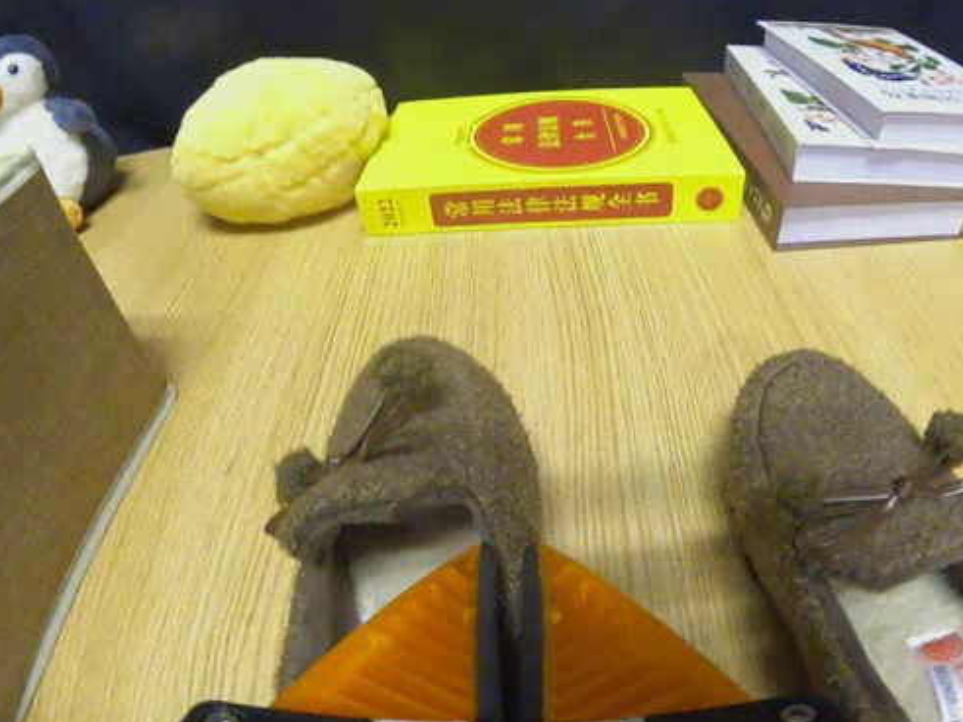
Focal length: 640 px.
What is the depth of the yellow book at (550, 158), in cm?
44.3
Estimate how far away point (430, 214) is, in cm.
41.7
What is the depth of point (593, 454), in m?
0.269
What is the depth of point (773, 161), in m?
0.398
